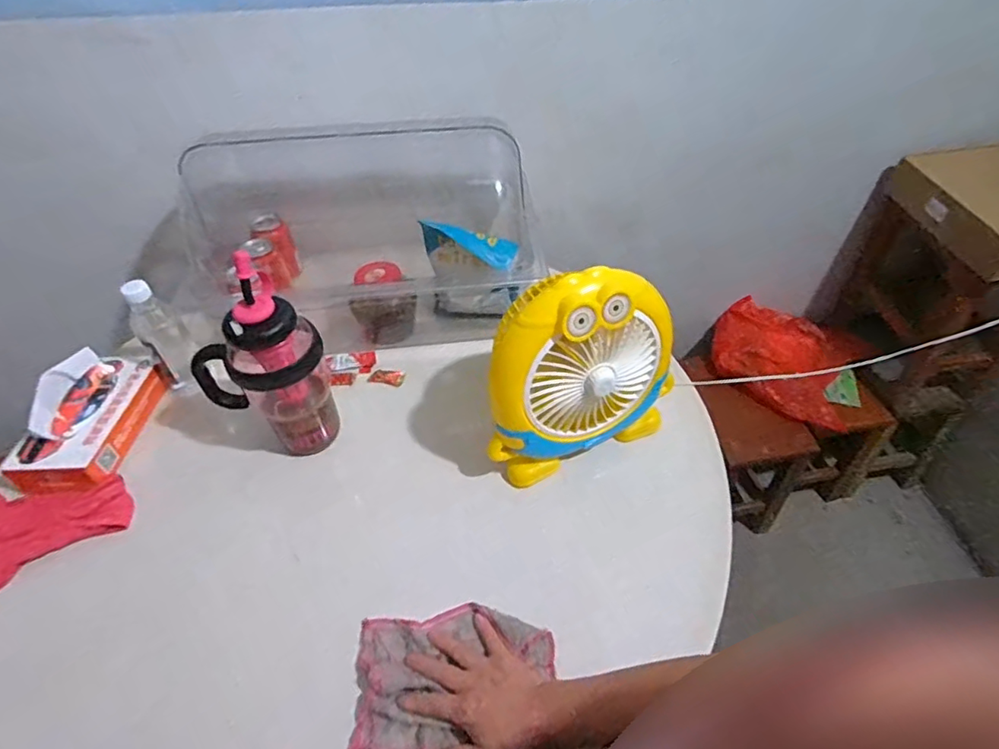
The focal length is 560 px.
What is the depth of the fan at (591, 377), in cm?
70.4
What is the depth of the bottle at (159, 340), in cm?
81.0
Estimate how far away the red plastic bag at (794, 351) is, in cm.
134.1
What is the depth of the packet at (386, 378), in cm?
87.6
